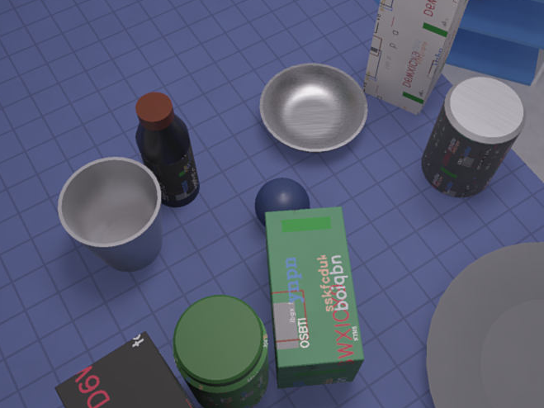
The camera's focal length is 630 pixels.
what is distance between the jar seen at <222, 353> and the cup seen at <115, 212>
(in cm)
23.4

what is distance between the surface at <101, 223> and the bowl seen at <313, 107>
(in cm)
25.4

what is distance between the can seen at <472, 135> and the surface at <185, 182>
(in cm)
26.6

